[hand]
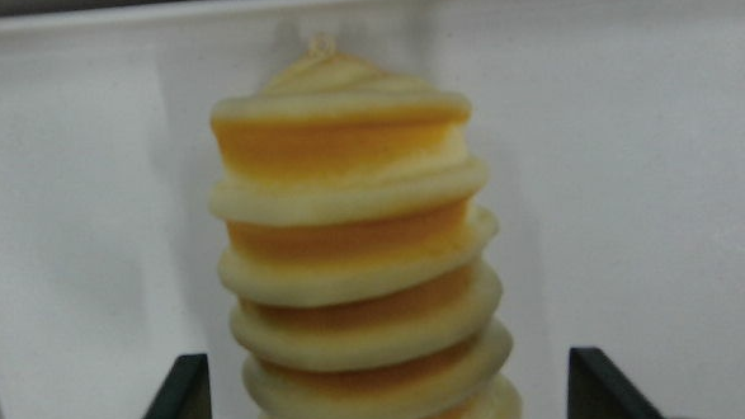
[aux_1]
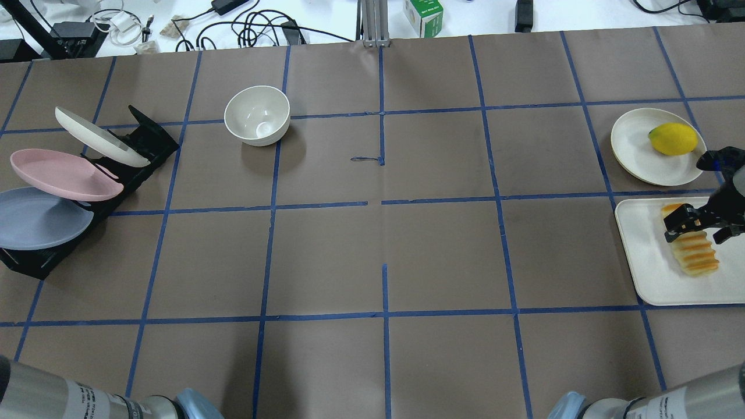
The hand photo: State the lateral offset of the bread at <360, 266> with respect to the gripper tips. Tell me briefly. Maybe 0.8 cm left.
